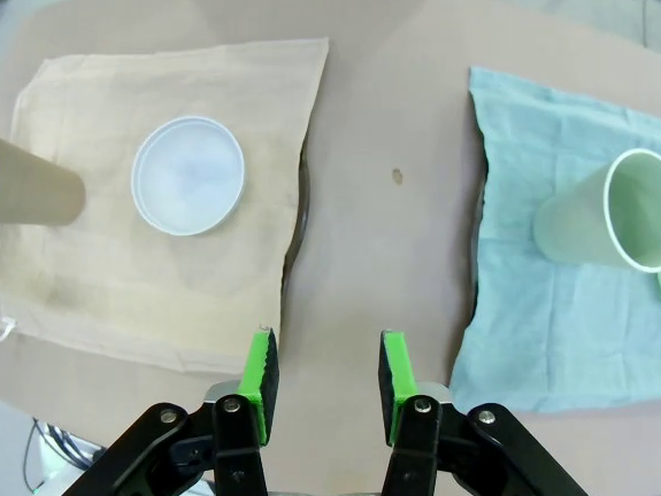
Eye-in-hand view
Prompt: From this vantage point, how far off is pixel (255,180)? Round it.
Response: 41 centimeters

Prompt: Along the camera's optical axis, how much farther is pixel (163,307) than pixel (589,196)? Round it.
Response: 15 centimeters

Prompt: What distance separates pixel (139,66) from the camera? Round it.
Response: 44 centimeters

